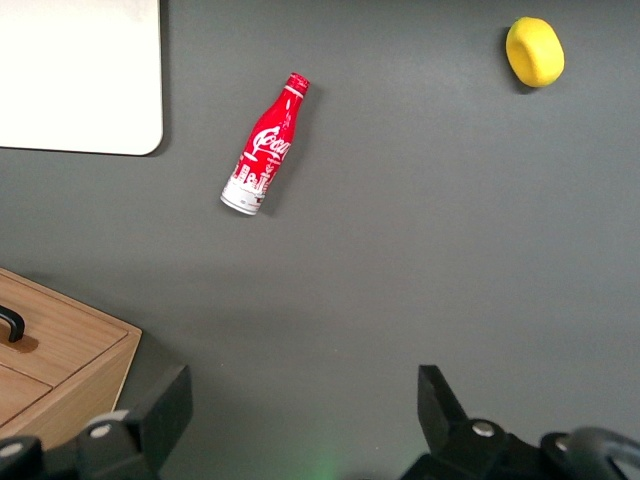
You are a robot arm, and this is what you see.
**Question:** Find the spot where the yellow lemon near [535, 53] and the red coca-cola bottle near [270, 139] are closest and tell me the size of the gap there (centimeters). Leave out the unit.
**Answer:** 25.1

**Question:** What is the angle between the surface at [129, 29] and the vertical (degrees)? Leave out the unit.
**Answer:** 88

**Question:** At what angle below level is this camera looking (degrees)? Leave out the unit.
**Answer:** 79

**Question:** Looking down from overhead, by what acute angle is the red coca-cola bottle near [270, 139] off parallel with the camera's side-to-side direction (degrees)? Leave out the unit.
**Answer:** 61

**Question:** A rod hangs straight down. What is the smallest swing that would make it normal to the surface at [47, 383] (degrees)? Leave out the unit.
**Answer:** 87

